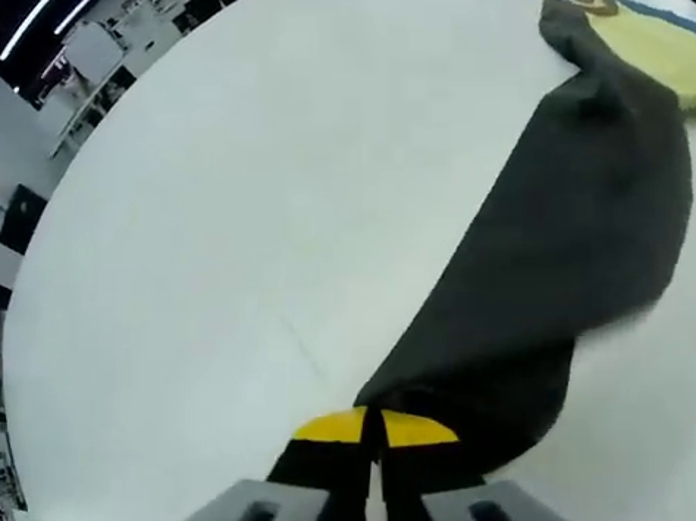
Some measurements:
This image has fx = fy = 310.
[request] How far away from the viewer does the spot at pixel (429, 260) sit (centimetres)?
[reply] 14.4cm
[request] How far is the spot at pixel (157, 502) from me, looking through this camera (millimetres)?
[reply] 141mm
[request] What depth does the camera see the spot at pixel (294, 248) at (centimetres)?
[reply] 17.2cm
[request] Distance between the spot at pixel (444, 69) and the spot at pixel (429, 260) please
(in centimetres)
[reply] 15.6cm
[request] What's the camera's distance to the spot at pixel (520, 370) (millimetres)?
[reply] 106mm
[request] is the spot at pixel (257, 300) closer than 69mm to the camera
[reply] No
